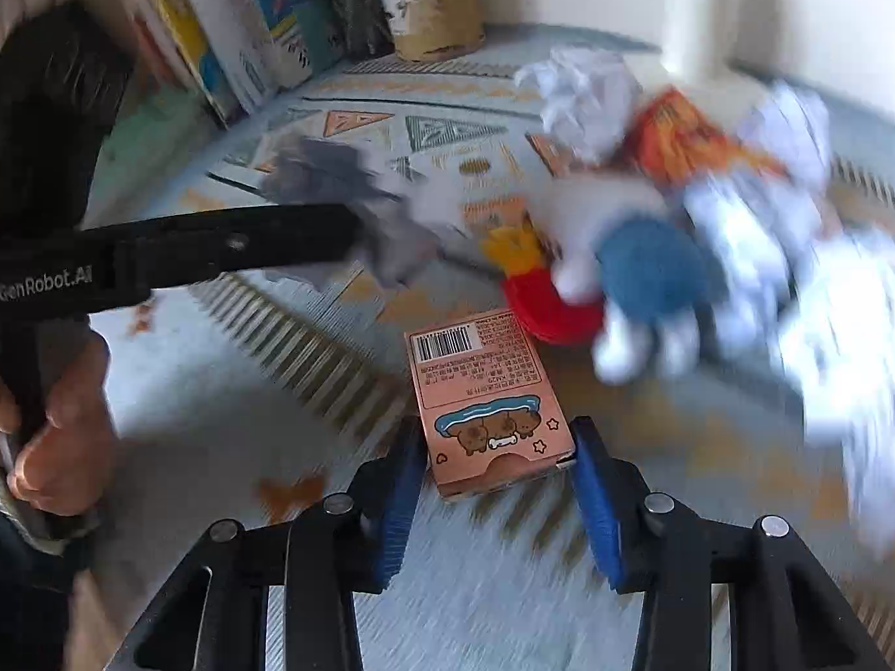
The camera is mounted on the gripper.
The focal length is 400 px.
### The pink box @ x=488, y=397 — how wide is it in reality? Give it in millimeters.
38 millimeters

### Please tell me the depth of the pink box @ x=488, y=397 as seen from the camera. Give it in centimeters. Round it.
11 centimeters

